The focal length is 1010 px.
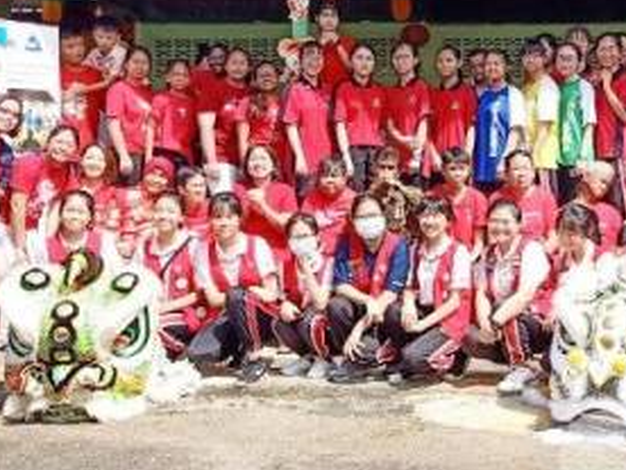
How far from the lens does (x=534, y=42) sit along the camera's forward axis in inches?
254

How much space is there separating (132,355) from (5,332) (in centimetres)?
59

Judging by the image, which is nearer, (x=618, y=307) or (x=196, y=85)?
(x=618, y=307)

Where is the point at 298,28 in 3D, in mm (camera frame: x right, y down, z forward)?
(-104, -1516, 7381)

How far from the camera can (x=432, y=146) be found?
688cm

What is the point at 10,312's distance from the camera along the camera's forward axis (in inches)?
189

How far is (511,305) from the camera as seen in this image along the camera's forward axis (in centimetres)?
507

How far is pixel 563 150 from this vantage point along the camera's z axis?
634 cm

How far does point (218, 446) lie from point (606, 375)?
1650mm

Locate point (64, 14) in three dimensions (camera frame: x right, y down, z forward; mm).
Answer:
(-3188, -2862, 13381)

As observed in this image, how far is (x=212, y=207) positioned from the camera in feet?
18.7

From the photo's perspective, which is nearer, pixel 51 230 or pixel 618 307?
pixel 618 307

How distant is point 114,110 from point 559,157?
3.01m

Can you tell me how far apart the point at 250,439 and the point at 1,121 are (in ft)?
11.2

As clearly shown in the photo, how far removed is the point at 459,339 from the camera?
5238 mm

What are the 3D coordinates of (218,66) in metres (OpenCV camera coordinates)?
(-0.68, -1.23, 7.42)

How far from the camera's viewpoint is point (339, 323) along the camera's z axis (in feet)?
18.2

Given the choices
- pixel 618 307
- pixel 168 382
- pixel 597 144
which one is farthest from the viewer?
pixel 597 144

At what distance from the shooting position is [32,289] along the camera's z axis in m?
4.87

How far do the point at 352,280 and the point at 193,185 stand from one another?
1130 mm

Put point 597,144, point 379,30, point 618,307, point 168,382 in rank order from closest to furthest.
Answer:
1. point 618,307
2. point 168,382
3. point 597,144
4. point 379,30

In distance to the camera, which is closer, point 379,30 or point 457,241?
point 457,241

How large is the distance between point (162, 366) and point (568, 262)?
212cm
